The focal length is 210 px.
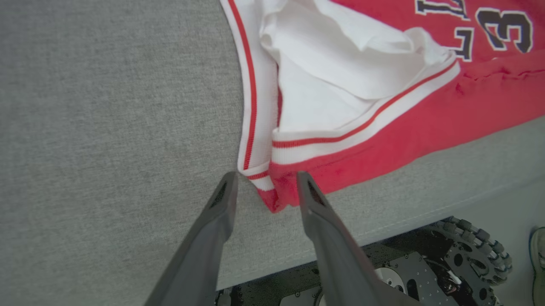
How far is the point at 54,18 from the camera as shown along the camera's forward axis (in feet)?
0.341

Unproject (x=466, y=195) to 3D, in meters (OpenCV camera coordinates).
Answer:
(0.175, 0.030, 0.181)

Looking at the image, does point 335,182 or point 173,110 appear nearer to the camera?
point 173,110

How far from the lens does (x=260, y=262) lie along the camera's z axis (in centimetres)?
13.9

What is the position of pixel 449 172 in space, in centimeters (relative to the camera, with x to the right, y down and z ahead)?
(15.2, 0.9, 17.4)

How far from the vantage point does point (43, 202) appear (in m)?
0.102

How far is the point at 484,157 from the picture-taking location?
0.185m

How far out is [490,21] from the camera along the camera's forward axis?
172 mm

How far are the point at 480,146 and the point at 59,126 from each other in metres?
0.313

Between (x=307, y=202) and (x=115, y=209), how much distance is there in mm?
103

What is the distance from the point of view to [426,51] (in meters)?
0.130

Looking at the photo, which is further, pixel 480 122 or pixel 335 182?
pixel 480 122

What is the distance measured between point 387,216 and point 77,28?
9.17 inches

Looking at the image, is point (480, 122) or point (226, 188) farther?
point (480, 122)

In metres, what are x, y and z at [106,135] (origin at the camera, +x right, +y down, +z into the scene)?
(-0.089, -0.015, 0.110)

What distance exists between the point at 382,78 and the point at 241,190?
0.118 m

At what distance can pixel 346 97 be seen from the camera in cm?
13.7

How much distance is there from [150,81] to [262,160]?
0.078m

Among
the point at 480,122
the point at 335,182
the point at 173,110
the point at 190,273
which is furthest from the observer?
the point at 480,122

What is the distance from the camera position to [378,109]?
13.9 centimetres

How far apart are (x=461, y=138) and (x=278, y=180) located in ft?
0.505

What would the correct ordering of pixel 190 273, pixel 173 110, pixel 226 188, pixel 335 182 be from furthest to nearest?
pixel 335 182
pixel 173 110
pixel 226 188
pixel 190 273

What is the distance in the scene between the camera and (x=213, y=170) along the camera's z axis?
0.124m
